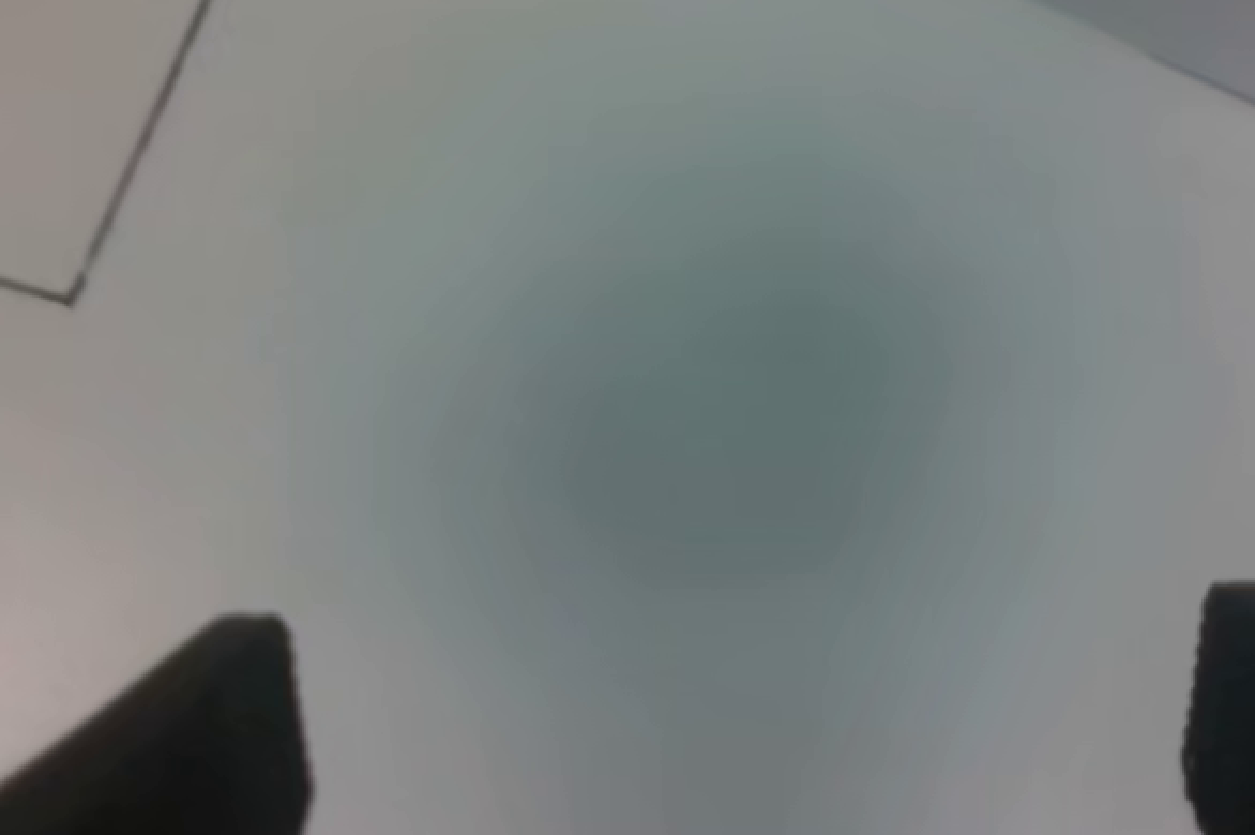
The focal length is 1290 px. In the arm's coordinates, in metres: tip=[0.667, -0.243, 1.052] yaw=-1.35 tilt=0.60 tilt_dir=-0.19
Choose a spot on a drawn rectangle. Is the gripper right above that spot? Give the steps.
Drawn rectangle: at (78, 294)
Spot straight below the gripper: (441, 580)
Gap right in the picture ≈ -0.109 m
Gap up in the picture ≈ 0.085 m
Picture right, in the arm's axes = (cos(yaw), sin(yaw)) = (cos(-1.35), sin(-1.35)) = (0.219, -0.976)
Picture up, in the arm's axes = (-sin(yaw), cos(yaw)) = (0.976, 0.219)
Move = gap right · picture right + gap up · picture up = -0.109 · (0.219, -0.976) + 0.085 · (0.976, 0.219) = (0.059, 0.125) m
New position = tip + move = (0.667, -0.243) + (0.059, 0.125) = (0.726, -0.118) m
Length of the move = √(0.059² + 0.125²) = 0.138 m
Lined up (within 0.02 m)? 0.138 ≥ 0.02, so no
